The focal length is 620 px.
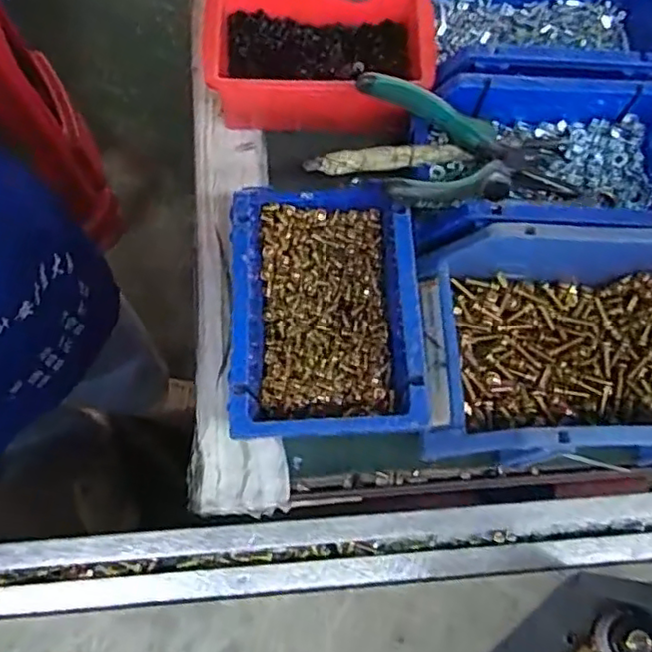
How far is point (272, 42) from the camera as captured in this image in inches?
17.24

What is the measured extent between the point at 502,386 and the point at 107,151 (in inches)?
44.49

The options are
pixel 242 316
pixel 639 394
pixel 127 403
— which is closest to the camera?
pixel 242 316

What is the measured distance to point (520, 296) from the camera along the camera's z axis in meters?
0.379

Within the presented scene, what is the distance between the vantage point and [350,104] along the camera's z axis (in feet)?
1.321

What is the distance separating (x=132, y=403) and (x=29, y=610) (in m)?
0.682

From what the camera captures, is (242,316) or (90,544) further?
(90,544)

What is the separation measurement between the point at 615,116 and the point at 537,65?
0.203ft

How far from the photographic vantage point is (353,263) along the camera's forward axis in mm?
388

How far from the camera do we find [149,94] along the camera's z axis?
1324 mm

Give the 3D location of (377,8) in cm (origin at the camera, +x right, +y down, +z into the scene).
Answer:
(3.7, -22.7, 44.1)

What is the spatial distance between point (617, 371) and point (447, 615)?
17.8cm

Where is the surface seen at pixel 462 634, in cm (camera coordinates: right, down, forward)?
(8.1, 18.3, 37.2)

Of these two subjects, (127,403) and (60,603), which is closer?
(60,603)

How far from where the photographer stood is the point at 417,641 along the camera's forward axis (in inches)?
14.50

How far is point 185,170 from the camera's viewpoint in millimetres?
1285

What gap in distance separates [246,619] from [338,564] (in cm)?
6.2

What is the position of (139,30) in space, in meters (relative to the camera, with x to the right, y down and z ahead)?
(-0.420, -0.664, 1.387)

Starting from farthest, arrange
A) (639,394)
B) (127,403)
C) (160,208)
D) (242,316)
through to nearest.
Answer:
1. (160,208)
2. (127,403)
3. (639,394)
4. (242,316)

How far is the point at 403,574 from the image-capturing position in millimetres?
382

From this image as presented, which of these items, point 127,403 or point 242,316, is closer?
point 242,316

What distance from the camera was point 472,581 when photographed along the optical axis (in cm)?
38.1

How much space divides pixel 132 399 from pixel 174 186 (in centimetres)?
48.2
